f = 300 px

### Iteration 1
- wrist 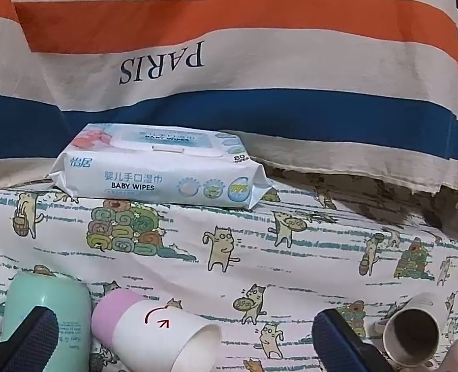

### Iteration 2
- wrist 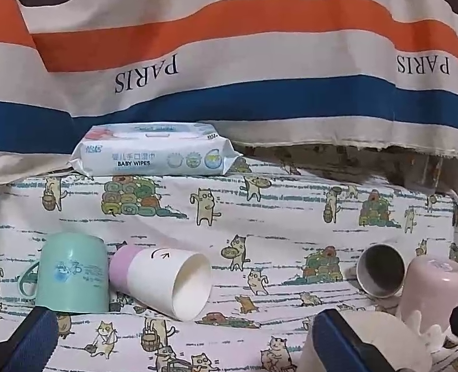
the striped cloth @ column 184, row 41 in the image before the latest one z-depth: 34.0 centimetres.
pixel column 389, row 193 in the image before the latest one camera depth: 53.4 centimetres.
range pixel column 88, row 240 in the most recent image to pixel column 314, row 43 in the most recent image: 43.5 centimetres.
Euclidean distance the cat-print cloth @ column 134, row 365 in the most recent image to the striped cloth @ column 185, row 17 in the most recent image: 48.7 centimetres.
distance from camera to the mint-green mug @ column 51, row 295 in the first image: 21.3 centimetres.
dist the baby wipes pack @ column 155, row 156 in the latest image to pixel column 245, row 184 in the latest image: 12.7 centimetres.
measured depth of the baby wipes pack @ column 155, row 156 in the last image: 36.8 centimetres.
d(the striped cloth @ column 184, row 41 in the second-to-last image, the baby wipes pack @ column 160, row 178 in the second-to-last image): 18.6 centimetres.
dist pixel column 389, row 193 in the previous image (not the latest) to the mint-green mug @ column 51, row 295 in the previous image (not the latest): 57.1 centimetres.
